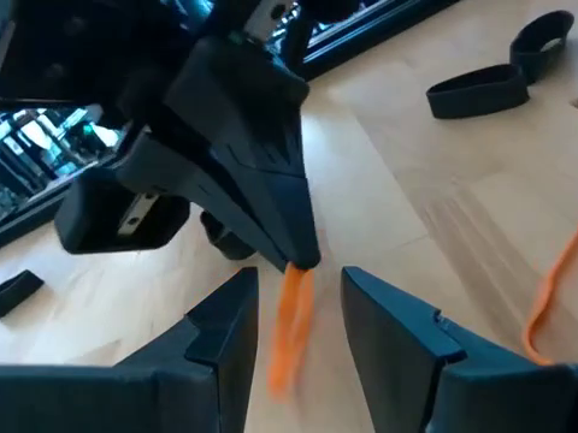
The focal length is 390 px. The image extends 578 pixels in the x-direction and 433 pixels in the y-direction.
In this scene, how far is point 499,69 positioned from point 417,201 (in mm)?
99

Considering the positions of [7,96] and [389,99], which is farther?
[389,99]

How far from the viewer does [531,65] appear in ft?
0.76

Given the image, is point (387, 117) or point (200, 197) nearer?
point (200, 197)

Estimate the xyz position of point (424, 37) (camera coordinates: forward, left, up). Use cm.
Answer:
(37.2, -12.6, 16.8)

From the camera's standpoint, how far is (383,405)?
0.08 meters

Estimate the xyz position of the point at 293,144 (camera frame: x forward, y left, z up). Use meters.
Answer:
(0.152, -0.001, 0.028)

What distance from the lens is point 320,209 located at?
9.51 inches

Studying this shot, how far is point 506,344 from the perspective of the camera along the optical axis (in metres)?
0.13

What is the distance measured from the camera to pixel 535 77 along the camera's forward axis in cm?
23.6

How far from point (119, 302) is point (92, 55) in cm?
18.3

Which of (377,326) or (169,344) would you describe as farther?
(377,326)

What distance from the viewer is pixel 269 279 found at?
21.5 centimetres

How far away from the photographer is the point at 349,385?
14.7cm

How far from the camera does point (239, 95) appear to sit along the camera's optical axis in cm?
13.8

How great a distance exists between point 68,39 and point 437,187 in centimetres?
17.7

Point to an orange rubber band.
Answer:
(294,315)

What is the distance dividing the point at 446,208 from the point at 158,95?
0.14 m
